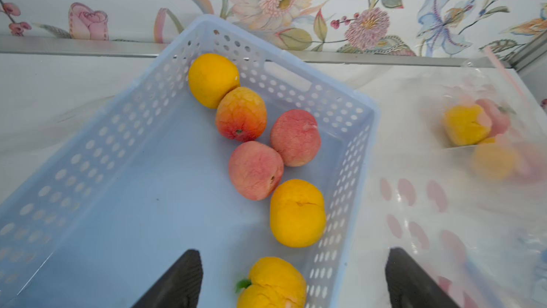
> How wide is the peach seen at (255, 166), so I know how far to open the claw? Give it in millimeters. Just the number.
58
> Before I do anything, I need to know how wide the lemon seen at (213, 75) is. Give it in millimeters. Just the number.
58
